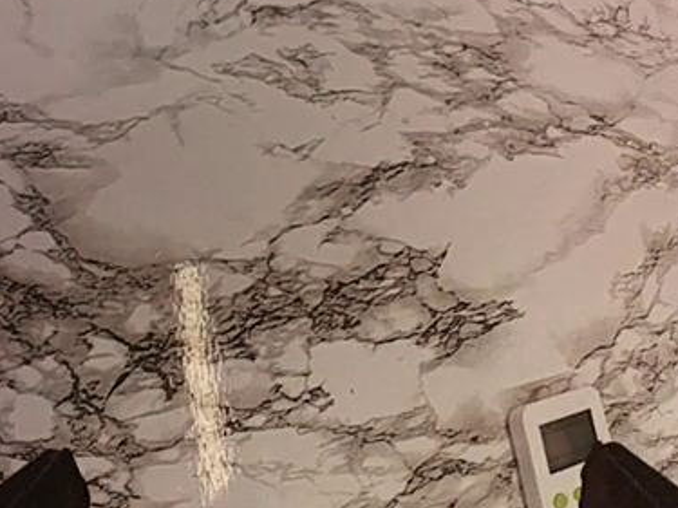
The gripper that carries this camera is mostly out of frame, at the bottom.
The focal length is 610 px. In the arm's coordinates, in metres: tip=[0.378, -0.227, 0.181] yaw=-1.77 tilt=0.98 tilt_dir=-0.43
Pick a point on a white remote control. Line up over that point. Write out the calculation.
White remote control: pixel (557, 431)
Where the gripper would land: (203, 491)
Error right in the image ≈ 0.174 m
Error up in the image ≈ 0.025 m
Image right, in the arm's axes = (cos(yaw), sin(yaw)) = (cos(-1.77), sin(-1.77)) = (-0.198, -0.980)
Image up, in the arm's axes = (-sin(yaw), cos(yaw)) = (0.980, -0.198)
Move = error right * image right + error up * image up = 0.174 * (-0.198, -0.980) + 0.025 * (0.980, -0.198) = (-0.010, -0.175) m
Goal = tip + move = (0.378, -0.227) + (-0.010, -0.175) = (0.368, -0.402) m
Distance to move = sqrt((-0.010)^2 + (-0.175)^2) = 0.175 m
Lined up before the move (within 0.02 m)? 0.175 >= 0.02, so no
